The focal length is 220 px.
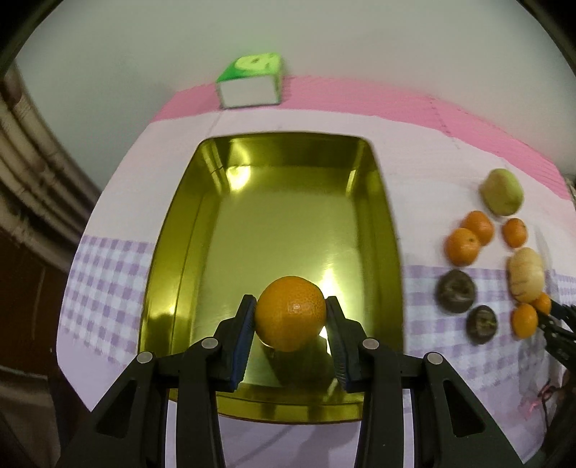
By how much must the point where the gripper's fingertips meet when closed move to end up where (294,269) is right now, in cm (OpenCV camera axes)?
(0.5, -1.2, 6.0)

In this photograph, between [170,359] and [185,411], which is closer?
[185,411]

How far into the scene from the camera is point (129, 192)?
9.64 inches

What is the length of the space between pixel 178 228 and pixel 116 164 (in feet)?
2.523

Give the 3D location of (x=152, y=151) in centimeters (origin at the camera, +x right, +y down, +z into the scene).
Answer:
(-21.7, -14.6, 28.2)

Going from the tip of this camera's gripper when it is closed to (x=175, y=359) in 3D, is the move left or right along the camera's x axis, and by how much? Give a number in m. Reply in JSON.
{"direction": "left", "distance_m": 0.044}

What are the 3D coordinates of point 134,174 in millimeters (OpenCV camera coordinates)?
(-231, -103, 261)

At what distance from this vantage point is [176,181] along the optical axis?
0.245 metres

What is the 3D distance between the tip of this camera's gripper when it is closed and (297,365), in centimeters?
6.6

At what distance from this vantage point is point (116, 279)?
189 millimetres

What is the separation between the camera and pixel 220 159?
232 mm

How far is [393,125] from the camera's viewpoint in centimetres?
28.4

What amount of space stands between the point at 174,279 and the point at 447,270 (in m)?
0.259

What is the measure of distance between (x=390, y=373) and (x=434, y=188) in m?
0.249

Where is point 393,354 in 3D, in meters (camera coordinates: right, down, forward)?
(0.039, 0.041, 0.068)

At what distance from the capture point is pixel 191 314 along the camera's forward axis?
0.174m

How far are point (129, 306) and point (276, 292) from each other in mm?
175

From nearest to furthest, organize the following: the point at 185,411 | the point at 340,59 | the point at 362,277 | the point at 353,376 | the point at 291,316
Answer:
the point at 185,411, the point at 353,376, the point at 291,316, the point at 362,277, the point at 340,59

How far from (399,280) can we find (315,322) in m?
0.068

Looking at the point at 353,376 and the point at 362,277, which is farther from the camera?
the point at 362,277

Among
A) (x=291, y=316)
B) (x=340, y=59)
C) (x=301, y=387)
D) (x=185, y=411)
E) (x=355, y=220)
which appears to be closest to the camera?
(x=185, y=411)

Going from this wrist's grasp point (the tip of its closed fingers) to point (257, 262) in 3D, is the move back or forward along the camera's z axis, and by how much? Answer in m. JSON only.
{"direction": "forward", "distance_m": 0.064}

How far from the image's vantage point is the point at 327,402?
0.456 ft

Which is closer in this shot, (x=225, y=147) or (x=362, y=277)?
(x=362, y=277)

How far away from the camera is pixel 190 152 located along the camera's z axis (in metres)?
0.269

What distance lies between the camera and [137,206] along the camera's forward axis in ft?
0.760
